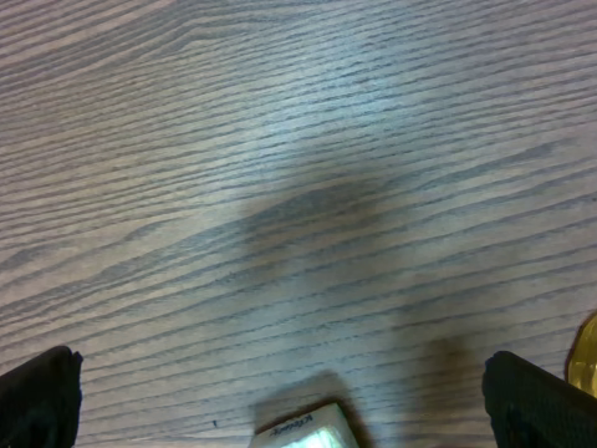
Input: Where along the depth axis is point column 192, row 386, counting from the camera?
[A] 0.473 m
[B] 0.217 m
Output: [B] 0.217 m
Input: If you stretched a string from point column 76, row 186 straight to point column 345, row 93, how long would it be?
[A] 0.306 m
[B] 0.210 m
[C] 0.144 m
[D] 0.099 m
Output: [C] 0.144 m
Input: What is the depth value of point column 178, row 152?
[A] 0.365 m
[B] 0.674 m
[C] 1.245 m
[D] 0.198 m
Output: [D] 0.198 m
Input: How far is point column 158, row 403 from me, looking through this camera?
[A] 0.141 m
[B] 0.221 m
Output: [B] 0.221 m
Input: Depth estimate for point column 330, row 60, please.
[A] 0.303 m
[B] 0.502 m
[C] 0.183 m
Output: [C] 0.183 m
